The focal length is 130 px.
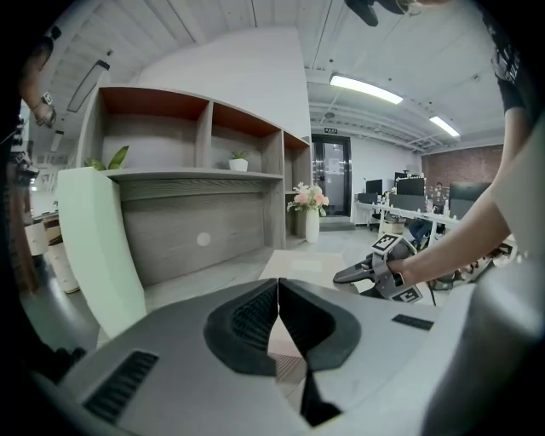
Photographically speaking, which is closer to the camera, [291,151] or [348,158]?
[291,151]

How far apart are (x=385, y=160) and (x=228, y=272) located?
4915 millimetres

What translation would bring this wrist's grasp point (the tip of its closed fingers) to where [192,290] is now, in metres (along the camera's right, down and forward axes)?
(-0.253, 0.170, 0.207)

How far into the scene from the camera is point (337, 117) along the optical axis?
96.16 inches

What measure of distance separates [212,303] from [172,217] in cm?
41.1

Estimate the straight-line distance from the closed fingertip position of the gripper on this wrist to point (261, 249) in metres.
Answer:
0.52

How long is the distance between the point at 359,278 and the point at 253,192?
506 mm

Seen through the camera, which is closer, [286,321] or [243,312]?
[243,312]

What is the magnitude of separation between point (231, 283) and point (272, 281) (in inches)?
13.21

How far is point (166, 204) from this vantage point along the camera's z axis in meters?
0.33

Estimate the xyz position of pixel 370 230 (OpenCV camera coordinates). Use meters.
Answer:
(2.627, 0.377, 3.022)

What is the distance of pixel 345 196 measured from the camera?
348.0 centimetres

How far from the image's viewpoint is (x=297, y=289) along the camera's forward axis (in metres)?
0.09

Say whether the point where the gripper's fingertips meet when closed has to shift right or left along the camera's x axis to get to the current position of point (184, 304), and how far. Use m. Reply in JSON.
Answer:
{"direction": "left", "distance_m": 0.062}

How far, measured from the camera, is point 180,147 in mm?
339

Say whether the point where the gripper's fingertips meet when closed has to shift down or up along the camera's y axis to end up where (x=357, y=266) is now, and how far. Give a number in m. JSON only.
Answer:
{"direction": "down", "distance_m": 0.061}

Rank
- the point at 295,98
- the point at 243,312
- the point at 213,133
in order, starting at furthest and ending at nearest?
the point at 295,98, the point at 213,133, the point at 243,312

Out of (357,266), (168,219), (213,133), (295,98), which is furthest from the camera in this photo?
(295,98)

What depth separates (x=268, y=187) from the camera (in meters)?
0.59

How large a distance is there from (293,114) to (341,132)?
3.17 metres

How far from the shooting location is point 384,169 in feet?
10.34

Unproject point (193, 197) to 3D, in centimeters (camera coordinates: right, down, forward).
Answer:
(-27.6, -6.4, 39.4)

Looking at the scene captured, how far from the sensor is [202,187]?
40.4cm

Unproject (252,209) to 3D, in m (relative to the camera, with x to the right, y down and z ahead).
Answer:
(-0.103, -0.031, 0.592)

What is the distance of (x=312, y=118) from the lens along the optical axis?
8.417 feet

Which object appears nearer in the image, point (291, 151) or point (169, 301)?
point (169, 301)

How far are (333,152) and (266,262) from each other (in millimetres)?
3844
